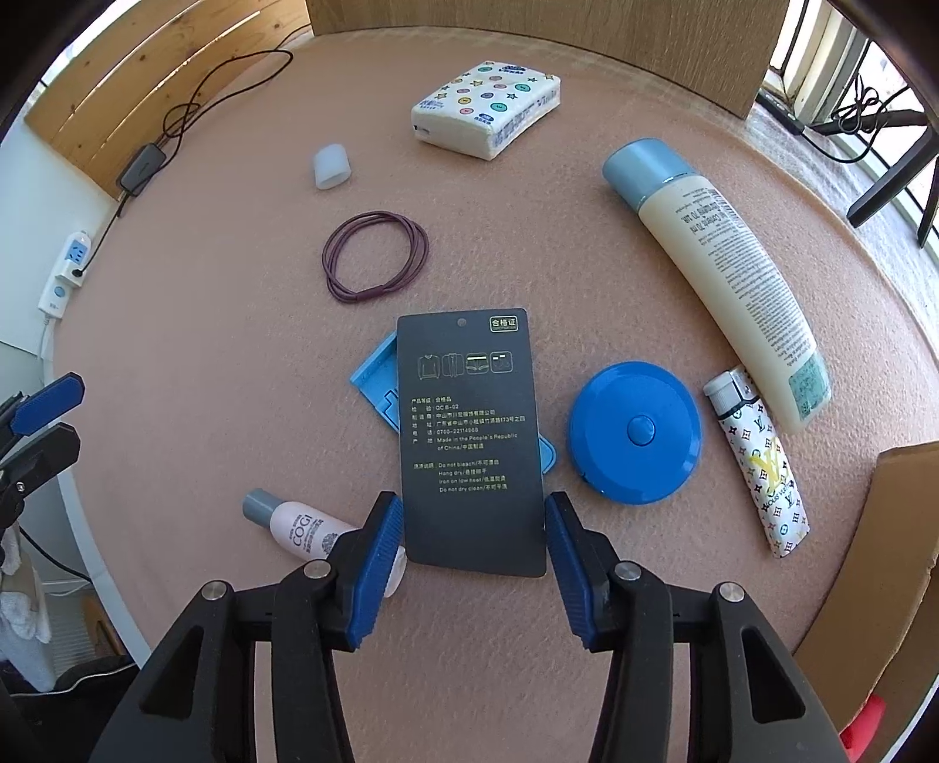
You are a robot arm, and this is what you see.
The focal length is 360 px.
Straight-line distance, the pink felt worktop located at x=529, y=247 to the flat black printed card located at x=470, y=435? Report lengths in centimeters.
approximately 8.5 centimeters
